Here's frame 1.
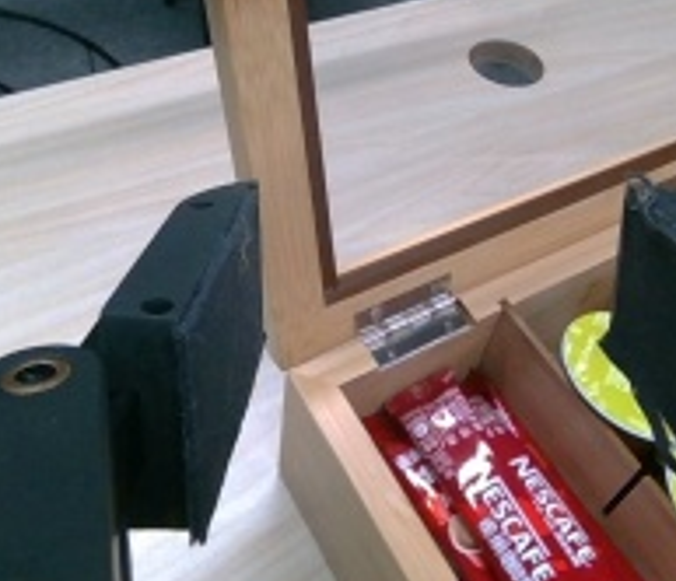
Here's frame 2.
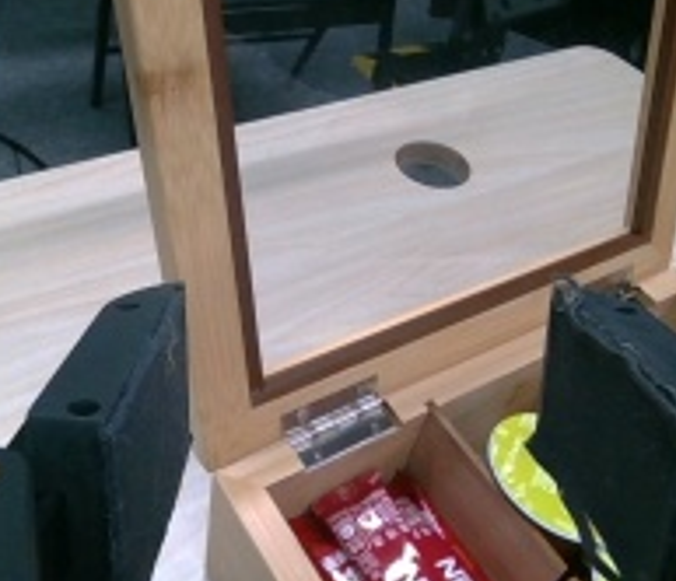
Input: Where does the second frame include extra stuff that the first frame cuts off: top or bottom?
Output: top
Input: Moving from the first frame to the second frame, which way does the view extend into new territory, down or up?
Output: up
